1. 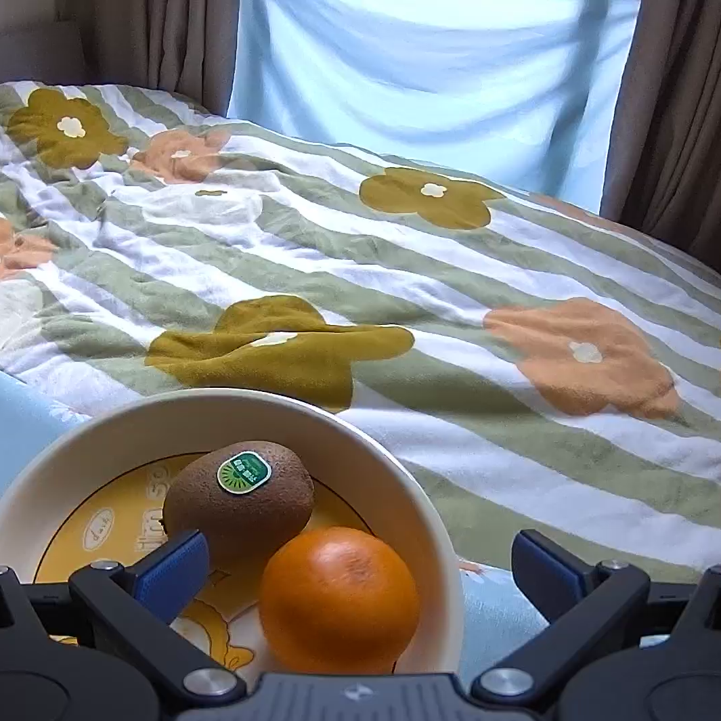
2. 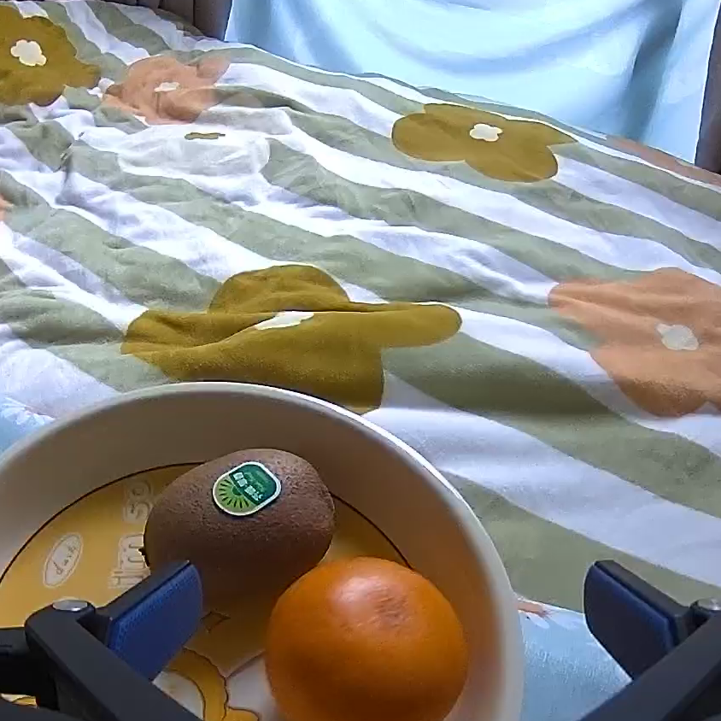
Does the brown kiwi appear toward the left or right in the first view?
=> left
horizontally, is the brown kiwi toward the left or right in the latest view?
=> left
